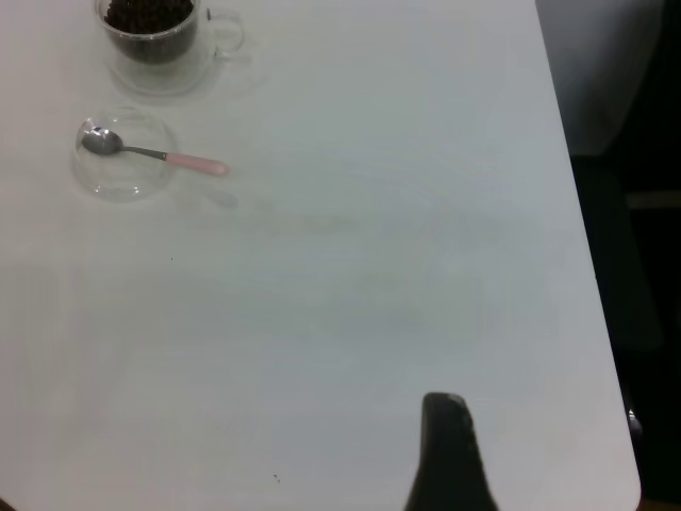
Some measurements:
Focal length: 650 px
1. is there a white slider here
no
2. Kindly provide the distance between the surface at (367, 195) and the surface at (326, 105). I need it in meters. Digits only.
0.102
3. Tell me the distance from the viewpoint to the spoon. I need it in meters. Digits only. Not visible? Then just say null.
0.553
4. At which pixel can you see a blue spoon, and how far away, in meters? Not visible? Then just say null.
null
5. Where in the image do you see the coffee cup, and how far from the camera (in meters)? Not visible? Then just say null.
(154, 32), 0.561 m
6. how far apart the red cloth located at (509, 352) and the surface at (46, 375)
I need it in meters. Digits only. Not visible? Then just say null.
null
